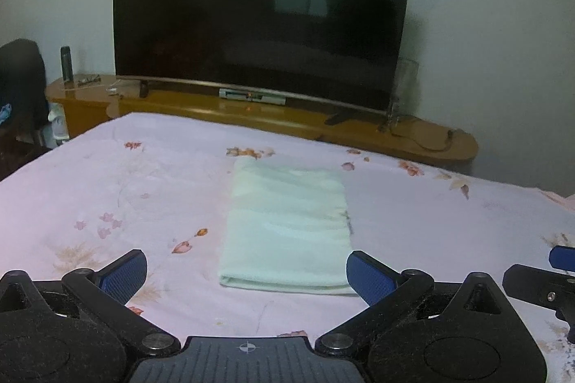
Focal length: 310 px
Quick one: is the pale green cloth under 100 mm wide?
(A) Yes
(B) No
(B) No
Estimate how far from the lens the dark television is.
(A) 1014 mm
(B) 1899 mm
(C) 541 mm
(A) 1014 mm
For this photo, is the pale green cloth or the floral bed sheet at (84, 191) closer to the camera?
(A) the pale green cloth
(B) the floral bed sheet
(A) the pale green cloth
The pale green cloth at (284, 227) is how far from the dark television at (263, 16)?
(A) 3530 mm
(B) 7023 mm
(C) 892 mm
(D) 1775 mm
(C) 892 mm
